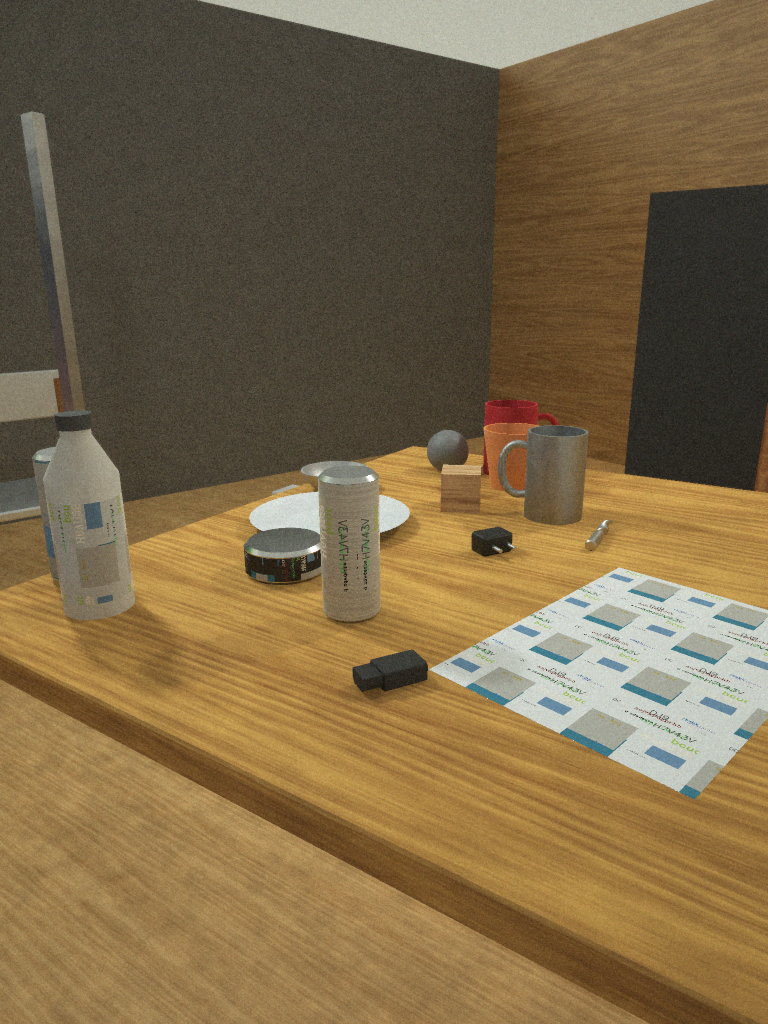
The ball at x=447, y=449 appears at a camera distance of 43.7 inches.
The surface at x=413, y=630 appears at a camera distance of 24.7 inches.
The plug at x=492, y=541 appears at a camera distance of 31.1 inches.
